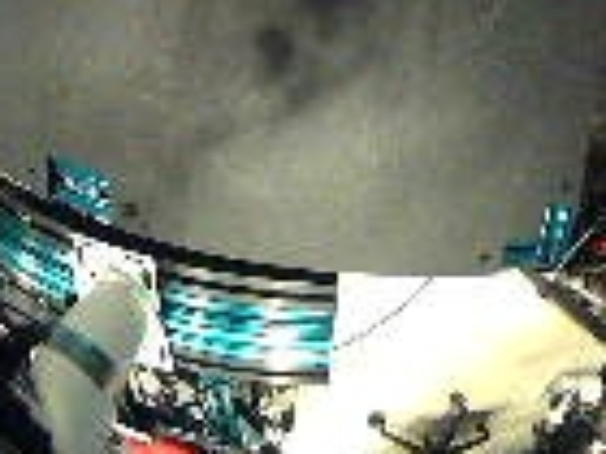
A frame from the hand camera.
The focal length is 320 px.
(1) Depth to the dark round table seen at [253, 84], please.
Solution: The depth of the dark round table seen at [253, 84] is 286 millimetres.
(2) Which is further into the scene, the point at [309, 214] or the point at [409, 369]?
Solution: Of the point at [309, 214] and the point at [409, 369], the camera is farther from the point at [409, 369].
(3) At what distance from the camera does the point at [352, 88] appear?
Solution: The point at [352, 88] has a depth from the camera of 278 millimetres.
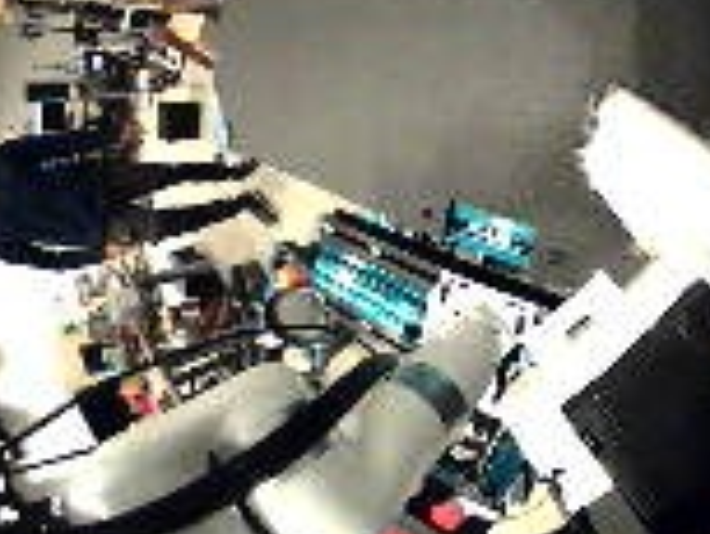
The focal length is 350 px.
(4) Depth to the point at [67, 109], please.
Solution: The depth of the point at [67, 109] is 3768 millimetres.
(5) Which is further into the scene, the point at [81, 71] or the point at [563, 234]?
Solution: Of the point at [81, 71] and the point at [563, 234], the camera is farther from the point at [81, 71].
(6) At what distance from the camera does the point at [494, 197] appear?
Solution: The point at [494, 197] has a depth from the camera of 326 millimetres.
